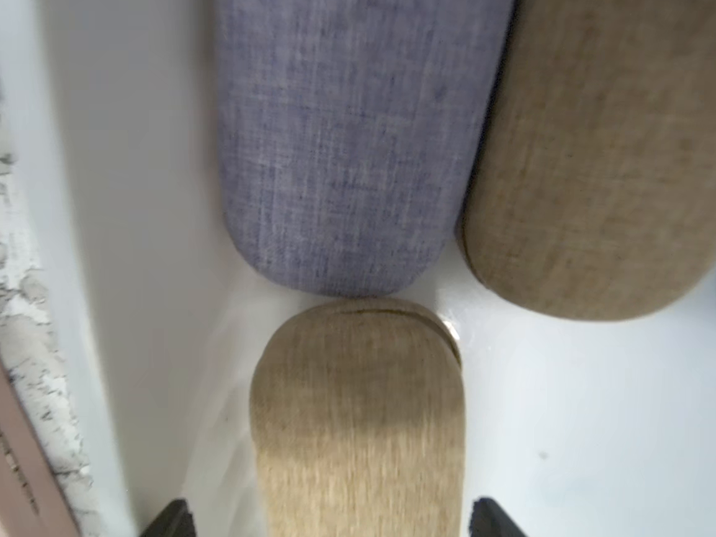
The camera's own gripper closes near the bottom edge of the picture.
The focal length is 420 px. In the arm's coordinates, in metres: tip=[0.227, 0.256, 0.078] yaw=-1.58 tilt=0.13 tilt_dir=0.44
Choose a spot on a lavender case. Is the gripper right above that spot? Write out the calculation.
Lavender case: pixel (352, 112)
Where the gripper would land: (341, 457)
Error right in the picture ≈ 0.001 m
Error up in the picture ≈ 0.084 m
Picture right, in the arm's axes = (cos(yaw), sin(yaw)) = (cos(-1.58), sin(-1.58)) = (-0.009, -1.000)
Picture up, in the arm's axes = (-sin(yaw), cos(yaw)) = (1.000, -0.009)
Move = error right × picture right + error up × picture up = 0.001 × (-0.009, -1.000) + 0.084 × (1.000, -0.009) = (0.084, -0.002) m
Goal = tip + move = (0.227, 0.256) + (0.084, -0.002) = (0.311, 0.254) m
Distance to move = √(0.084² + (-0.002)²) = 0.084 m
Lined up (within 0.02 m)? 0.084 ≥ 0.02, so no
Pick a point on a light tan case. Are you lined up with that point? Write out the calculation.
Light tan case: pixel (357, 479)
Where the gripper would land: (341, 457)
Error right in the picture ≈ 0.004 m
Error up in the picture ≈ -0.007 m
Picture right, in the arm's axes = (cos(yaw), sin(yaw)) = (cos(-1.58), sin(-1.58)) = (-0.009, -1.000)
Picture up, in the arm's axes = (-sin(yaw), cos(yaw)) = (1.000, -0.009)
Move = error right × picture right + error up × picture up = 0.004 × (-0.009, -1.000) + (-0.007) × (1.000, -0.009) = (-0.007, -0.004) m
Goal = tip + move = (0.227, 0.256) + (-0.007, -0.004) = (0.220, 0.252) m
Distance to move = √((-0.007)² + (-0.004)²) = 0.008 m
Lined up (within 0.02 m)? 0.008 < 0.02, so yes
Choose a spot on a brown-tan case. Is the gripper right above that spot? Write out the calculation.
Brown-tan case: pixel (654, 125)
Where the gripper would land: (341, 457)
Error right in the picture ≈ 0.062 m
Error up in the picture ≈ 0.082 m
Picture right, in the arm's axes = (cos(yaw), sin(yaw)) = (cos(-1.58), sin(-1.58)) = (-0.009, -1.000)
Picture up, in the arm's axes = (-sin(yaw), cos(yaw)) = (1.000, -0.009)
Move = error right × picture right + error up × picture up = 0.062 × (-0.009, -1.000) + 0.082 × (1.000, -0.009) = (0.081, -0.063) m
Goal = tip + move = (0.227, 0.256) + (0.081, -0.063) = (0.308, 0.193) m
Distance to move = √(0.081² + (-0.063)²) = 0.103 m
Lined up (within 0.02 m)? 0.103 ≥ 0.02, so no
